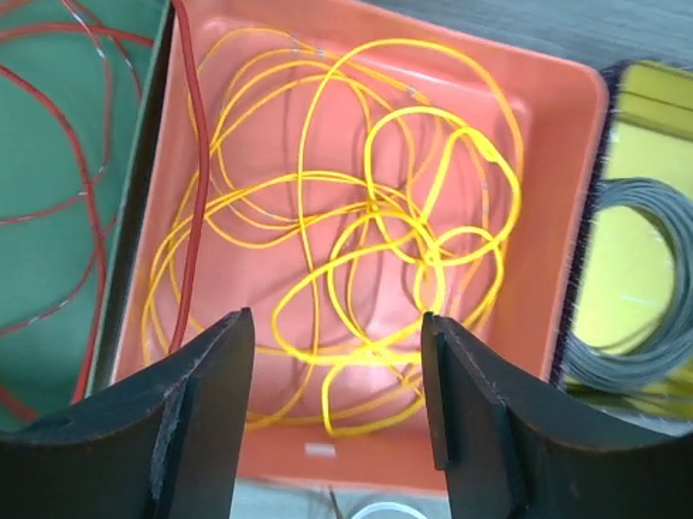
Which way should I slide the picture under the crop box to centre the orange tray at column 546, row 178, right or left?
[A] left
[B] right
A
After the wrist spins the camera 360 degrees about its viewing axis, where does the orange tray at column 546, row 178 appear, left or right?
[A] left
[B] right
B
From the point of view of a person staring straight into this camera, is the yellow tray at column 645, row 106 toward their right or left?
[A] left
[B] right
A
